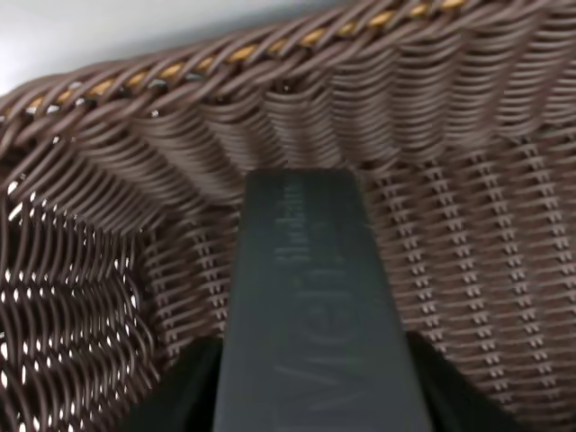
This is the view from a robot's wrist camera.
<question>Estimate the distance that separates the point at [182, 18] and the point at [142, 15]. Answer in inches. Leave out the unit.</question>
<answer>0.6</answer>
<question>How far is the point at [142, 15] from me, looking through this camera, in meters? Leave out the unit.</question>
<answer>0.204</answer>
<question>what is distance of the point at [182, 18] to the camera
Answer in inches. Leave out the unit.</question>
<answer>8.1</answer>
